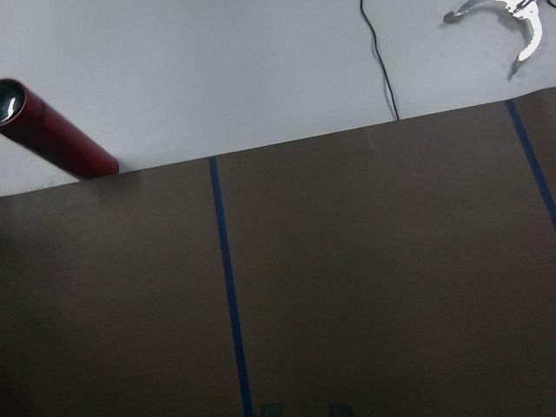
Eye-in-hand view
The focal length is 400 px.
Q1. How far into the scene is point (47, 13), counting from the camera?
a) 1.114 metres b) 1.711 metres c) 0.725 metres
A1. c) 0.725 metres

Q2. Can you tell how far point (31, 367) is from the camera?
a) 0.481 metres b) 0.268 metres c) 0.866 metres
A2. a) 0.481 metres

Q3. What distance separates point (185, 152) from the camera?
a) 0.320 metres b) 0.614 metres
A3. b) 0.614 metres

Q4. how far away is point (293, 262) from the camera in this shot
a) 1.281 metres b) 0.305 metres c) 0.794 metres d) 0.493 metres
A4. d) 0.493 metres

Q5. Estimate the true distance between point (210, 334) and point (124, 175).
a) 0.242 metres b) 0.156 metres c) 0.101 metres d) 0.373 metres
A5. a) 0.242 metres

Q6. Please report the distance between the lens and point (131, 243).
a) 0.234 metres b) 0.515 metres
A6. b) 0.515 metres

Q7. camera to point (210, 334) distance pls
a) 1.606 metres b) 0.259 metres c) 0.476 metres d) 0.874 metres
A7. c) 0.476 metres

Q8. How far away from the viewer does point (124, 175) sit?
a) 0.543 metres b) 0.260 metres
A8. a) 0.543 metres

